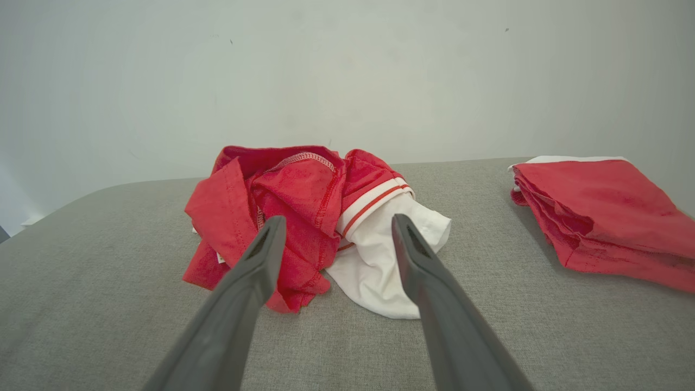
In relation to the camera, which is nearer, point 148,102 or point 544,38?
point 544,38

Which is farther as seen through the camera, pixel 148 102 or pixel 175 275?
pixel 148 102

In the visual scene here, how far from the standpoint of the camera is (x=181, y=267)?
279 mm

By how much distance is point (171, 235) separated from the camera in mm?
333

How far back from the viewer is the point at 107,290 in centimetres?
26.6

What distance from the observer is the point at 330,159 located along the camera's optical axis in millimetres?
236

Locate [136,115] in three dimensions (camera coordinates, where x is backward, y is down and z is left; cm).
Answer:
(-66.8, -25.9, 55.7)

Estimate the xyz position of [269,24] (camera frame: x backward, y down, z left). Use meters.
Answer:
(-0.534, -0.394, 0.166)

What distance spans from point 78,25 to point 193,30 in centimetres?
30.5

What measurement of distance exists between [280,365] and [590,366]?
210mm

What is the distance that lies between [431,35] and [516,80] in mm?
200

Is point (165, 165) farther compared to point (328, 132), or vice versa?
point (165, 165)

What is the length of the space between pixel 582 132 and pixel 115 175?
1.244m

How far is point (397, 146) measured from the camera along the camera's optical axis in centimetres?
63.1

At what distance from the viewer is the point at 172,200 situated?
428mm

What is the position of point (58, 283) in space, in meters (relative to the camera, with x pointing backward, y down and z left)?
(-0.284, 0.080, 0.336)

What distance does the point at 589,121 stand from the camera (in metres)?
0.553

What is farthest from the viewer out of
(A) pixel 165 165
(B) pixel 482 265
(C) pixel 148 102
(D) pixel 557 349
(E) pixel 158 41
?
(A) pixel 165 165

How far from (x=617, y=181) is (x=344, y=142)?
499mm

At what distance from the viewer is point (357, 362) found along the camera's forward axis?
186mm

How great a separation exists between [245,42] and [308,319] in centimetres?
60.1

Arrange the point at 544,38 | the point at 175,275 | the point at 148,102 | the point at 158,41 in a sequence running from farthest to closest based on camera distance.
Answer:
1. the point at 148,102
2. the point at 158,41
3. the point at 544,38
4. the point at 175,275

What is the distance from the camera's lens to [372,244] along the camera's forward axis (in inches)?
8.88
